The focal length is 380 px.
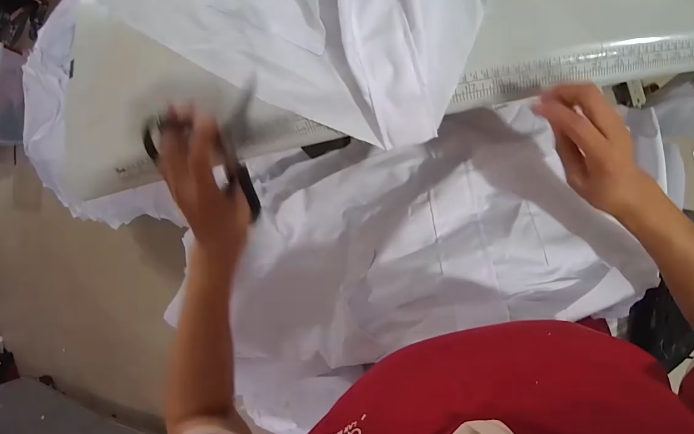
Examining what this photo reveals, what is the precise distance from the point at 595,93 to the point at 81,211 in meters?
1.319

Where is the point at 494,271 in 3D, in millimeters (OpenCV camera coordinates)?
(141, 55, 347)

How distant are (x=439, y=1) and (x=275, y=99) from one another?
0.181 metres

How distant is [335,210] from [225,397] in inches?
11.07

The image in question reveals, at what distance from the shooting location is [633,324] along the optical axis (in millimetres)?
499

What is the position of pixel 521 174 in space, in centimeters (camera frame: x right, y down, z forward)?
(18.5, -4.2, 37.4)

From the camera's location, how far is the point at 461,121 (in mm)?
423

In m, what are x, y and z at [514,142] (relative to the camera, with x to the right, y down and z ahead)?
(0.185, -0.079, 0.385)

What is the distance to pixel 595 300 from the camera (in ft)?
0.958

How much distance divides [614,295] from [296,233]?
411 millimetres

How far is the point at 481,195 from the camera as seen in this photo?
15.48 inches

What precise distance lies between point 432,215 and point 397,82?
155 millimetres

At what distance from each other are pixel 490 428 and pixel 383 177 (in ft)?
1.072

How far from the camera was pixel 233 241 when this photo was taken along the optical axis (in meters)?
0.338

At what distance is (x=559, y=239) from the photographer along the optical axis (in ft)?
1.144

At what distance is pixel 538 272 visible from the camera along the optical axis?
33.7 centimetres

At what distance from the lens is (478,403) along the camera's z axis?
0.217 meters

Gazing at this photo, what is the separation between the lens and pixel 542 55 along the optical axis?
0.921ft
